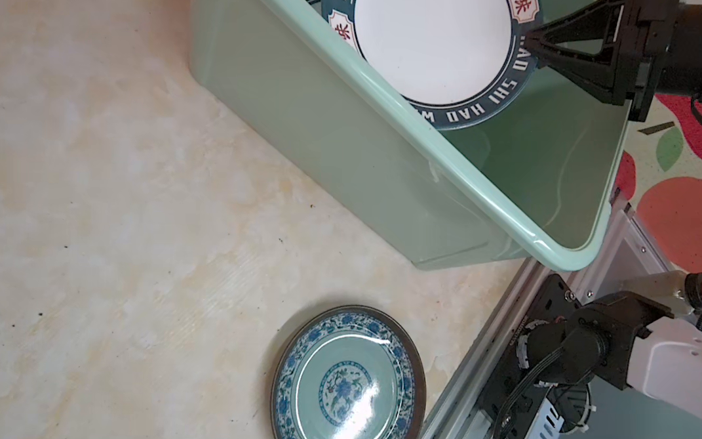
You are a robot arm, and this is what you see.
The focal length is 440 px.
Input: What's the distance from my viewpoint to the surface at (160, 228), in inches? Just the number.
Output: 14.9
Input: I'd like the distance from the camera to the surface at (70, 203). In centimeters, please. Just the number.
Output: 35.9
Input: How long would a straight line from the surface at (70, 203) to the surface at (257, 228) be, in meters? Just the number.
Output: 0.139
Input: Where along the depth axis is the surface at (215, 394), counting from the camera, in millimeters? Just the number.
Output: 365
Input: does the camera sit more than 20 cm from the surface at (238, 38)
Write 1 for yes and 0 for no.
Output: 1
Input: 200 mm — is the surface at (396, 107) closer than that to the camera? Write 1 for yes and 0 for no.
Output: 0
